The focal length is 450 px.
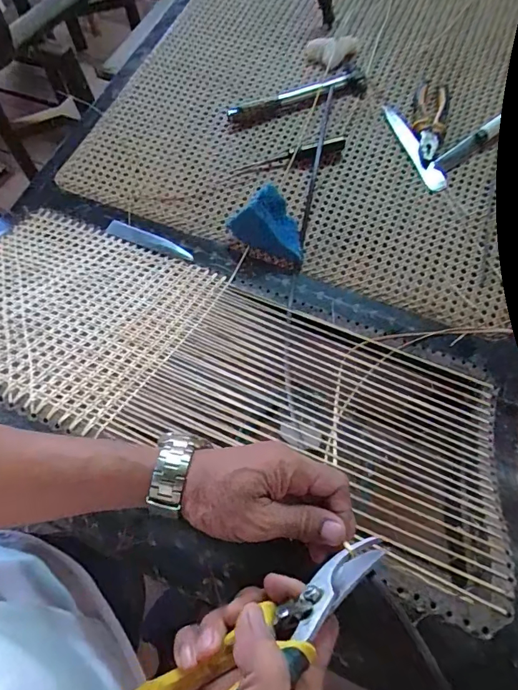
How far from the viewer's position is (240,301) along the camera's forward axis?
0.582 metres

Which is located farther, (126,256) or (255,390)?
(126,256)

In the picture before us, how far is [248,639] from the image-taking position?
227 millimetres

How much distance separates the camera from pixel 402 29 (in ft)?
2.607

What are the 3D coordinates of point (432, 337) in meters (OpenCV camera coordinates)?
(0.221, -0.009, 0.566)

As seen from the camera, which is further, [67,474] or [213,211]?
[213,211]

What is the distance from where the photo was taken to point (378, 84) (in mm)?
733

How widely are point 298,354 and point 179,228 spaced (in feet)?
0.890

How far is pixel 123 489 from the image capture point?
31.0 cm

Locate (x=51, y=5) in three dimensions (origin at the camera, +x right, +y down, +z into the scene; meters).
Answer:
(-0.478, -0.784, 1.026)

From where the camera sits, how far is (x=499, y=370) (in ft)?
1.784

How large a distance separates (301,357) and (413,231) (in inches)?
10.20

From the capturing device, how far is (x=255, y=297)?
1.942ft

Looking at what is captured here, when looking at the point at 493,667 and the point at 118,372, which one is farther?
the point at 118,372

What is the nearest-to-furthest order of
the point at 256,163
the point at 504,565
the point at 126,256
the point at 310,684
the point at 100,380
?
1. the point at 310,684
2. the point at 504,565
3. the point at 100,380
4. the point at 126,256
5. the point at 256,163

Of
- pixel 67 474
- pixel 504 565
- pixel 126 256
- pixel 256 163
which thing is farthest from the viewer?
pixel 256 163

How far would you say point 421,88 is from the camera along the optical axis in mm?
718

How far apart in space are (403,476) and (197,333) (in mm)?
273

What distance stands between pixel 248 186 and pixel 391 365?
13.44 inches

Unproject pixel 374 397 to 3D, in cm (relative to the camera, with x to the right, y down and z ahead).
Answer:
(13.3, 6.0, 51.0)

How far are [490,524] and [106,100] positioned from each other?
0.840 m

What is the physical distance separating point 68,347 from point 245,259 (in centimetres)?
26.4

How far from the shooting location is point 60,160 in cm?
70.9
